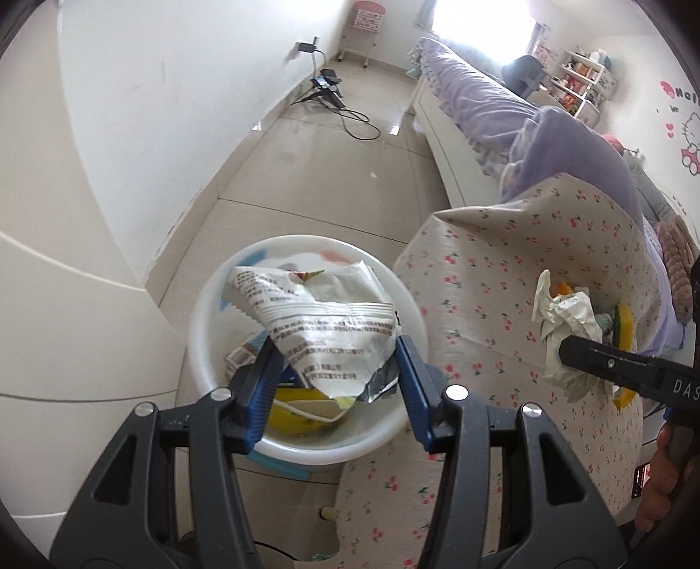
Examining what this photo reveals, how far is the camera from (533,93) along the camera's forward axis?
136.0 cm

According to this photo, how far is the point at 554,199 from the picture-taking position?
0.753ft

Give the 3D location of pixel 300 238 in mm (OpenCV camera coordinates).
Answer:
(-34, -33, 238)

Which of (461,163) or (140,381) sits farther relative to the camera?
(461,163)

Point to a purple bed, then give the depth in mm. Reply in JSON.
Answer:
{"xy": [481, 101], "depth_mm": 540}

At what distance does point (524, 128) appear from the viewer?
286 millimetres

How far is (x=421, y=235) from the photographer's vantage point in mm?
310

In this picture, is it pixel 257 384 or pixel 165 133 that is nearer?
pixel 257 384

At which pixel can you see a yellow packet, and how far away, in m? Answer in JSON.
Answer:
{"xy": [302, 412], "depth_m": 0.231}

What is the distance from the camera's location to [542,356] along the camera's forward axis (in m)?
0.219

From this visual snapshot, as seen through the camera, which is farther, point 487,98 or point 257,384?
point 487,98

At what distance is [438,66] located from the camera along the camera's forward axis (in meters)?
0.845

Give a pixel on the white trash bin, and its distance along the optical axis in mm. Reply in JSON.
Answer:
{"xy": [210, 302], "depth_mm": 188}

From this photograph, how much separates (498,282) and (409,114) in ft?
5.004

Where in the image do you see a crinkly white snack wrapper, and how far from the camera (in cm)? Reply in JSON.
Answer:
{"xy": [324, 324], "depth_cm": 9.8}

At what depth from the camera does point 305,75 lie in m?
1.127

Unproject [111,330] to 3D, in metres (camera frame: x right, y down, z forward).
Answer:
(-0.226, 0.055, 0.193)

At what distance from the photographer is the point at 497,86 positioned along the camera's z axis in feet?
1.887

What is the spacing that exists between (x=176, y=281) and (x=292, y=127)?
78.4 cm

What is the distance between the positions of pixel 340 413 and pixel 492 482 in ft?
0.535

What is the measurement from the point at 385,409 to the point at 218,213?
0.612 meters
